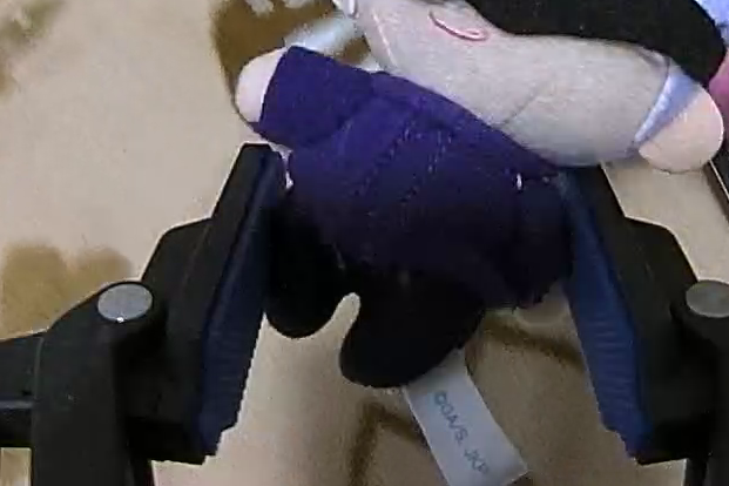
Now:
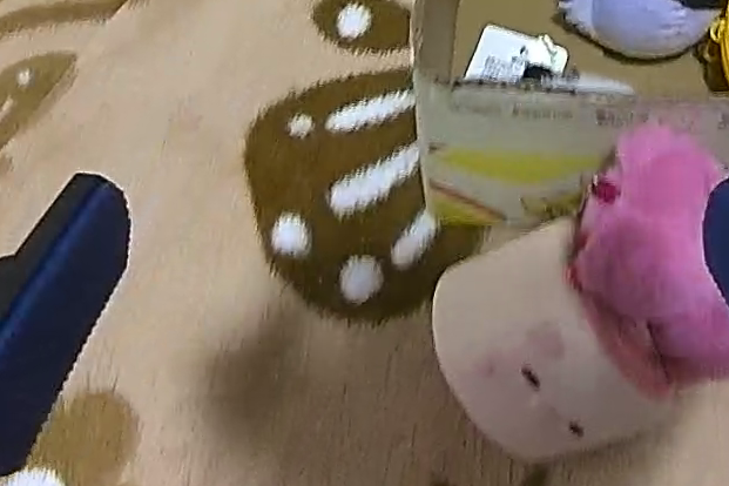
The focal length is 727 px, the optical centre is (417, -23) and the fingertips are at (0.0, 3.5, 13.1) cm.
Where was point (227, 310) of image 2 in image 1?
[210, 151]
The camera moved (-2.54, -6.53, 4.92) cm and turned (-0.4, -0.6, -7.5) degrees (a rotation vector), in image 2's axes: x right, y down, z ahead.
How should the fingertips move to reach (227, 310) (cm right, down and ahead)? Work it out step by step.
Match in image 1: (210, 151)
Lens distortion: too large to triangulate
Estimated depth ~ 26.1 cm
Right of the camera ~ -7.6 cm
Down from the camera ~ 13.3 cm
Offset = (right, down, depth) - fingertips = (-7.6, 13.3, 26.1) - (0.0, 3.5, 13.1) = (-7.6, 9.8, 13.0) cm
Would closing now pinch that exact spot? no
